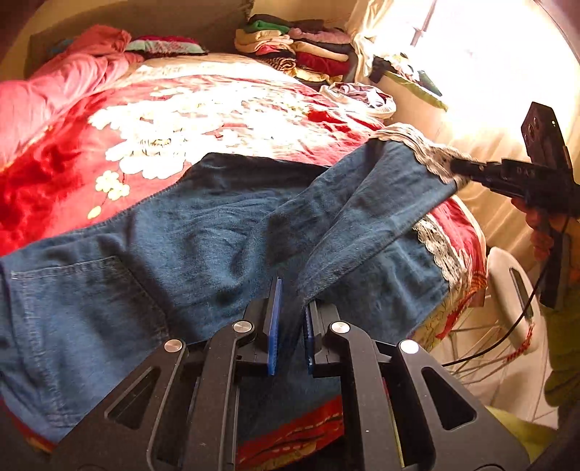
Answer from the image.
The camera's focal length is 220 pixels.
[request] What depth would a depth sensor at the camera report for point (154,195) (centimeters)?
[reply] 16.0
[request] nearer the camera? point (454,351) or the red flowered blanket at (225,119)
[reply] red flowered blanket at (225,119)
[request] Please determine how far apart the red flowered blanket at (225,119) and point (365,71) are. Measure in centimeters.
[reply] 182.6
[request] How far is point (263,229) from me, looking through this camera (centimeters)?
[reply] 16.8
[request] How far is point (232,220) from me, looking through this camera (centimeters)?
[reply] 16.7
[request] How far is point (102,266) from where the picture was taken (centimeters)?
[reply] 10.7
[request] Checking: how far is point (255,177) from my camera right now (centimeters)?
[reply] 20.4
